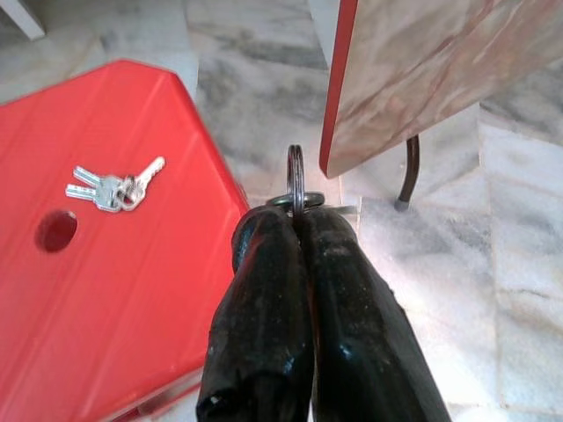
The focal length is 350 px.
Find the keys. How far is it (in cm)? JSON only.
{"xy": [115, 186], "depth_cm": 26.9}
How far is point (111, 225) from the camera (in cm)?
26.2
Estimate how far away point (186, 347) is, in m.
0.231
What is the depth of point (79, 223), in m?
0.263
